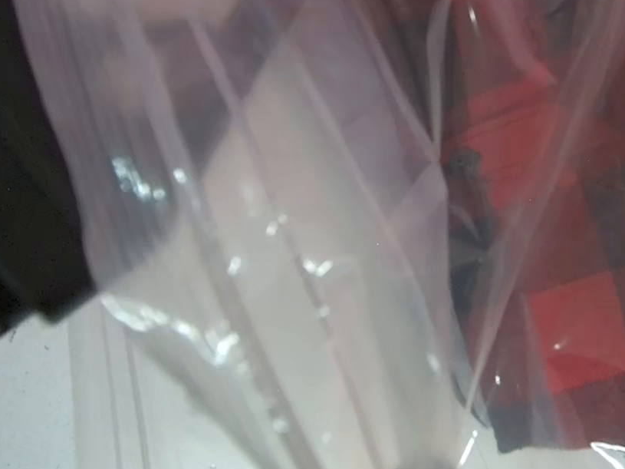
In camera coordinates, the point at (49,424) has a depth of 28cm.
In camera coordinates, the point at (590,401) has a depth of 19cm.
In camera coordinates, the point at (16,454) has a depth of 28cm.
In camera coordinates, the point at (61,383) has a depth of 28cm.
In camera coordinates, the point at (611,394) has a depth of 19cm.
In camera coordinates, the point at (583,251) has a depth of 19cm.
